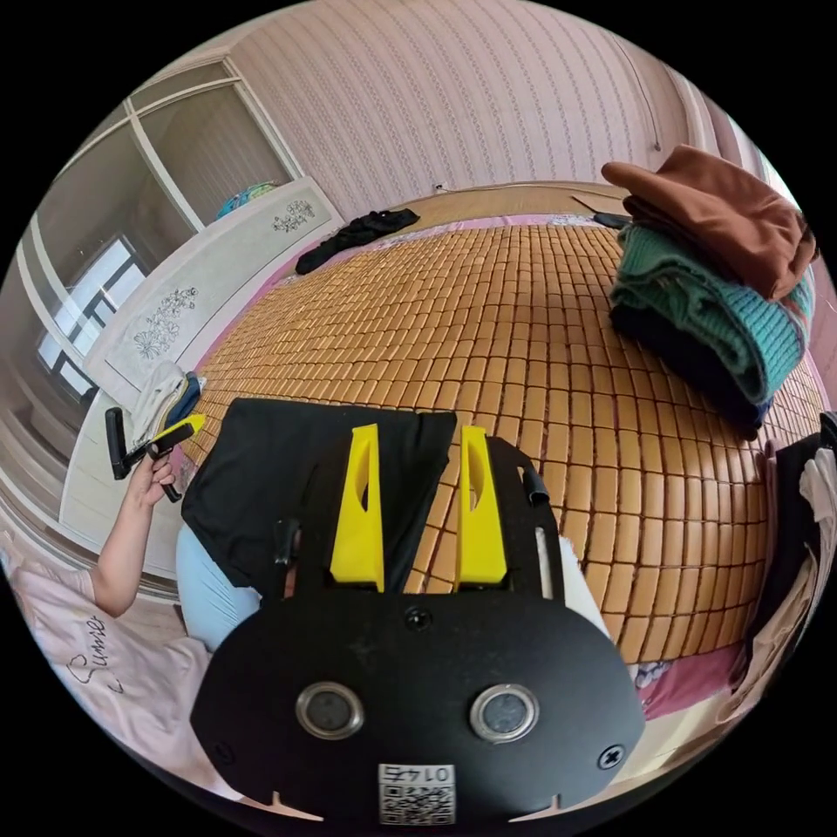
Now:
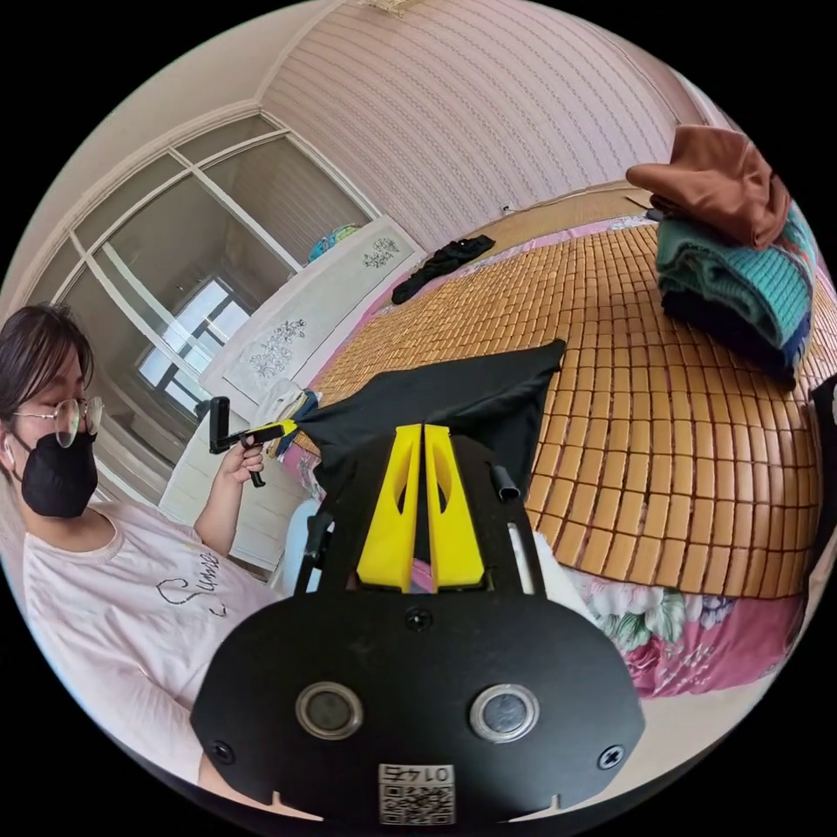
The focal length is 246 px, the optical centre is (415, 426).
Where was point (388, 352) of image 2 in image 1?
[279, 333]
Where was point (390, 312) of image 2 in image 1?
[291, 283]
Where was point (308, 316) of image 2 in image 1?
[201, 283]
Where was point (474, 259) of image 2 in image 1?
[393, 233]
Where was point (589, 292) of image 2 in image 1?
[522, 287]
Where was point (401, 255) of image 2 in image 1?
[316, 221]
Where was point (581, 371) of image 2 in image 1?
[508, 389]
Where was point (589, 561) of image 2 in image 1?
hidden
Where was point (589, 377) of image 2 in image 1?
[518, 397]
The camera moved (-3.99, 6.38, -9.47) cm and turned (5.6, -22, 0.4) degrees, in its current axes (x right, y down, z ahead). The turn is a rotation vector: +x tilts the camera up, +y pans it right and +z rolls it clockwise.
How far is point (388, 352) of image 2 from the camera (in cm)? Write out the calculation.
Same point in image 1: (279, 333)
Lens distortion: too large to triangulate
Estimated depth ≈ 92.5 cm
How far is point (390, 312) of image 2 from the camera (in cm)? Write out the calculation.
Same point in image 1: (291, 283)
Lens distortion: too large to triangulate
Estimated depth ≈ 137.1 cm
